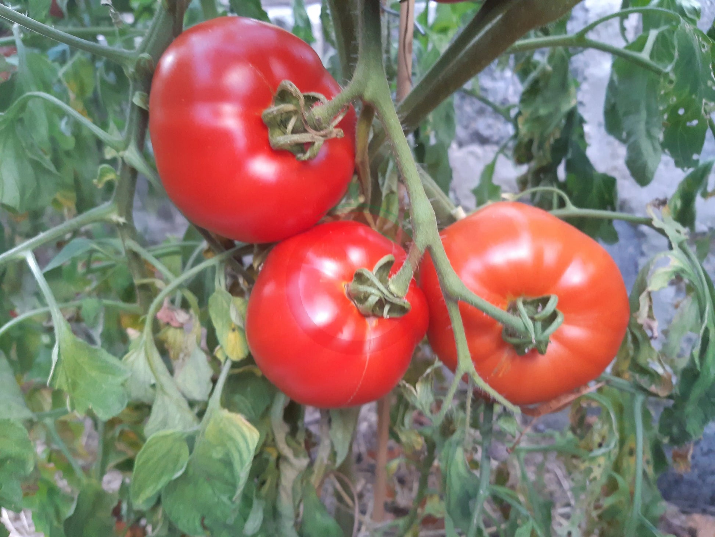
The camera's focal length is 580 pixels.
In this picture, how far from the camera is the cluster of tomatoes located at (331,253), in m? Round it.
About 0.21 m.
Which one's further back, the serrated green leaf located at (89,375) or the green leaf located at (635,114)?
The green leaf.
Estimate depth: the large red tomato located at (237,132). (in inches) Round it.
About 7 in.
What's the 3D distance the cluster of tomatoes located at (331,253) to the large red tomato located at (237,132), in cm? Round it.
About 5 cm.
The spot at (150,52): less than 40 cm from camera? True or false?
True.
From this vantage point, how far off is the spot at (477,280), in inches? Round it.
About 8 in.
